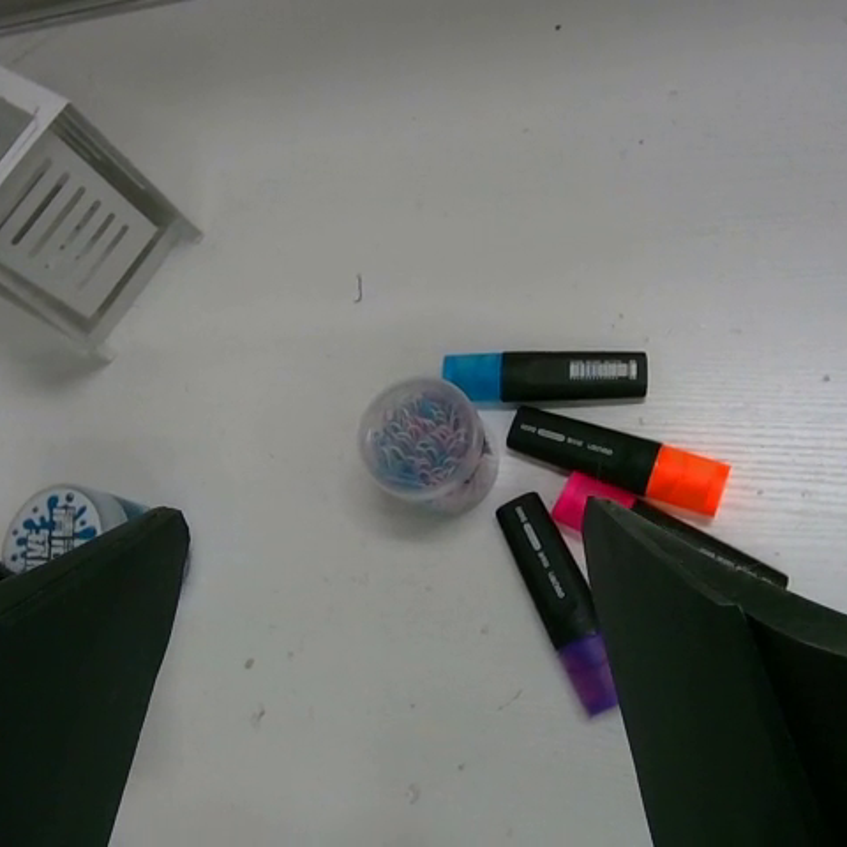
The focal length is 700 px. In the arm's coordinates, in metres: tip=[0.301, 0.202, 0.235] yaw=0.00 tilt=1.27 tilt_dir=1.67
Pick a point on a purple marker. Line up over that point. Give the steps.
Purple marker: pixel (554, 581)
Spot straight below the gripper: (533, 621)
Error right in the picture ≈ 0.014 m
Error up in the picture ≈ 0.016 m
Picture right, in the arm's axes = (cos(yaw), sin(yaw)) = (cos(0.00), sin(0.00)) = (1.000, 0.000)
Picture up, in the arm's axes = (-sin(yaw), cos(yaw)) = (0.000, 1.000)
Move = error right · picture right + error up · picture up = 0.014 · (1.000, 0.000) + 0.016 · (0.000, 1.000) = (0.014, 0.016) m
New position = tip + move = (0.301, 0.202) + (0.014, 0.016) = (0.315, 0.218) m
Distance to move = √(0.014² + 0.016²) = 0.021 m
Lined up already (within 0.02 m)? 0.021 ≥ 0.02, so no
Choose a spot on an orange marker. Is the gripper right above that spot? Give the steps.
Orange marker: pixel (648, 468)
Spot straight below the gripper: (533, 621)
Error right in the picture ≈ 0.062 m
Error up in the picture ≈ 0.065 m
Picture right, in the arm's axes = (cos(yaw), sin(yaw)) = (cos(0.00), sin(0.00)) = (1.000, 0.000)
Picture up, in the arm's axes = (-sin(yaw), cos(yaw)) = (0.000, 1.000)
Move = error right · picture right + error up · picture up = 0.062 · (1.000, 0.000) + 0.065 · (0.000, 1.000) = (0.062, 0.065) m
New position = tip + move = (0.301, 0.202) + (0.062, 0.065) = (0.363, 0.267) m
Distance to move = √(0.062² + 0.065²) = 0.090 m
Lined up (within 0.02 m)? 0.090 ≥ 0.02, so no
